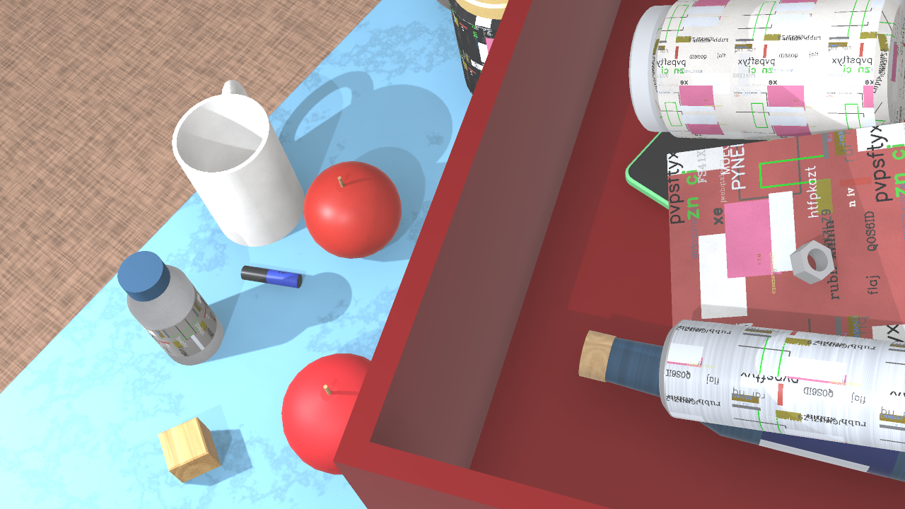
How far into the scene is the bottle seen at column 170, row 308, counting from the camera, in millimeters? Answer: 719
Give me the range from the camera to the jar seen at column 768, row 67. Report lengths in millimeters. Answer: 627
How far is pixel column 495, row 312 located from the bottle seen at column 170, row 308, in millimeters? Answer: 212
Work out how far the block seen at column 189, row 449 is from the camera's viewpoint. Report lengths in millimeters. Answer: 722
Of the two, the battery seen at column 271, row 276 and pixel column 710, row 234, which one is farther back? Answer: battery seen at column 271, row 276
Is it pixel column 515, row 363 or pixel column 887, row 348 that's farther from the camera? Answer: pixel column 515, row 363
